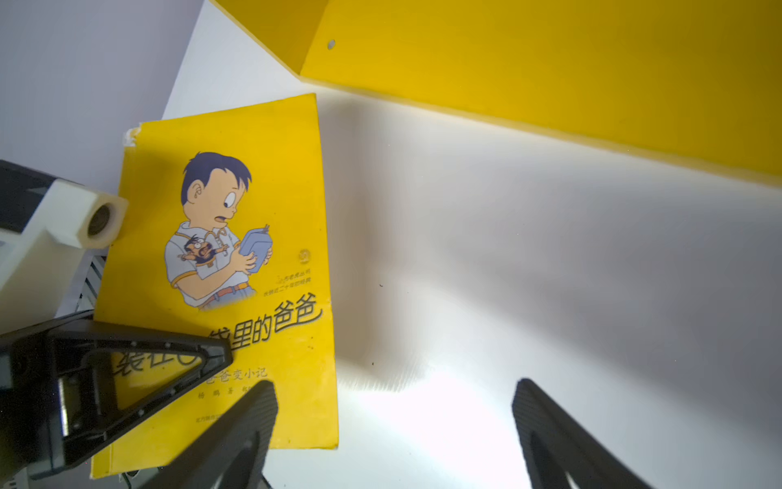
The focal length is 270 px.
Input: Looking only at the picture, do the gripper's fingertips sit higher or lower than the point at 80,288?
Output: lower
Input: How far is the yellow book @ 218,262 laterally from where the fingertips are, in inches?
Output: left by 5 in
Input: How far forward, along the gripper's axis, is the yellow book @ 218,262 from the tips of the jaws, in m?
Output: 0.09 m
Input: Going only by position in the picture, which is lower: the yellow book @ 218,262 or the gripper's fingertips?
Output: the gripper's fingertips
